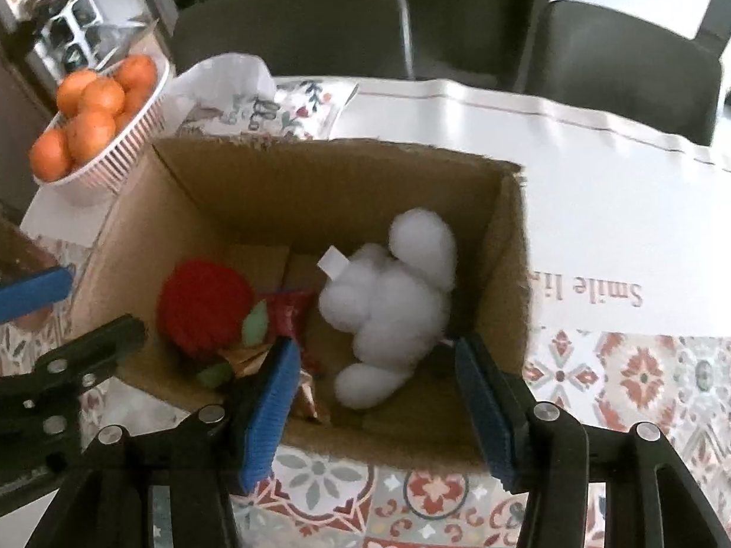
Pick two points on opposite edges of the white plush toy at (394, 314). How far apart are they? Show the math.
Actual span ~ 8.1 cm
Opposite edges: (347, 263), (429, 352)
Span in pixels = sqrt((429 - 347)**2 + (352 - 263)**2) = 121 px
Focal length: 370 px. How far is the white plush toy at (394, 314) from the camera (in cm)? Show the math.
Depth = focal length * actual span / span in pixels = 370 * 8.1 / 121 = 24.8 cm
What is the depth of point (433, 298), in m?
0.226
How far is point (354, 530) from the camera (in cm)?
21.9
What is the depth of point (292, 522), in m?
0.223
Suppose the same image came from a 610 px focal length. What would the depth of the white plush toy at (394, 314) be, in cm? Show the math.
Depth = focal length * actual span / span in pixels = 610 * 8.1 / 121 = 40.8 cm
